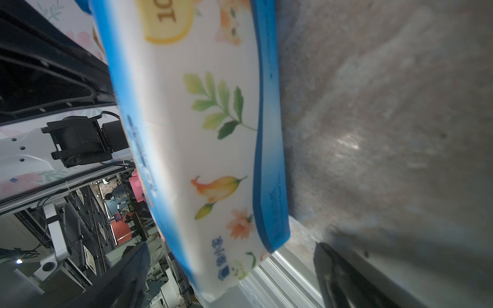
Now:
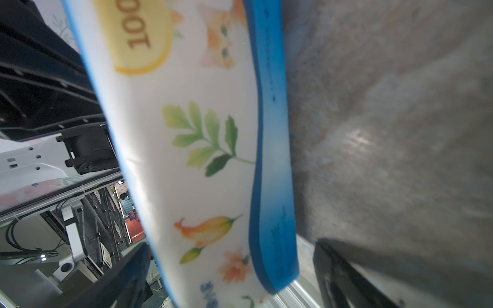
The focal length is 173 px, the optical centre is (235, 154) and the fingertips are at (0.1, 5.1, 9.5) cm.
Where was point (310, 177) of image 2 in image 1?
[292, 153]
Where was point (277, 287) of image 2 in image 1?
[274, 246]
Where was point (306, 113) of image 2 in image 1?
[289, 93]
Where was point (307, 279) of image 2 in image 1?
[297, 255]
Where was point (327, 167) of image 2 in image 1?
[307, 141]
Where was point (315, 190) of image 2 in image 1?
[297, 163]
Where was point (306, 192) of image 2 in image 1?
[289, 167]
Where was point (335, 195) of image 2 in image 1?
[313, 166]
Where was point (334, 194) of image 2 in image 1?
[313, 165]
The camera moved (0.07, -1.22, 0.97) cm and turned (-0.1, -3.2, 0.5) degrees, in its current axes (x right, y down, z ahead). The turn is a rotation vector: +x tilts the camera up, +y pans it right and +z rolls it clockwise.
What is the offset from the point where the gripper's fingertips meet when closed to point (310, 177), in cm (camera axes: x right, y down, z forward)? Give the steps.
Same point in image 1: (292, 153)
Lens distortion: small
Without the rotation = (292, 153) rotated by (0.1, 3.2, -0.5) degrees = (303, 152)
Disparity in y = 152 - 177 = -25 px
Pixels from centre = 152 - 154 = -2 px
Depth = (focal length * move down - pixels from centre * move ahead) / disparity = (173 * (-1.22) - (-2) * 0.97) / (-25) = (-211.06 - (-1.94)) / (-25) = -209.12 / (-25) = 8.4 cm
Right of the camera = (x - centre x) * depth / focal length = (310 - 235) * 8.4 / 173 = 3.6 cm
Down from the camera = (y - centre y) * depth / focal length = (177 - 154) * 8.4 / 173 = 1.1 cm
Offset = (right, down, depth) - fingertips = (3.6, 1.1, 8.4) - (0.1, 5.1, 9.5) = (3.5, -4.0, -1.1) cm
Between the fingers? no
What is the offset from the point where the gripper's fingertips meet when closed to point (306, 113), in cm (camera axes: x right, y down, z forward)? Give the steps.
Same point in image 1: (289, 93)
Lens distortion: small, but non-square pixels can throw off triangulation
Estimated depth ~ 7.7 cm
Right of the camera = (x - centre x) * depth / focal length = (306 - 235) * 7.7 / 173 = 3.2 cm
Down from the camera = (y - centre y) * depth / focal length = (113 - 154) * 7.7 / 173 = -1.8 cm
Offset = (right, down, depth) - fingertips = (3.2, -1.8, 7.7) - (0.1, 5.1, 9.5) = (3.1, -6.9, -1.8) cm
Between the fingers? no
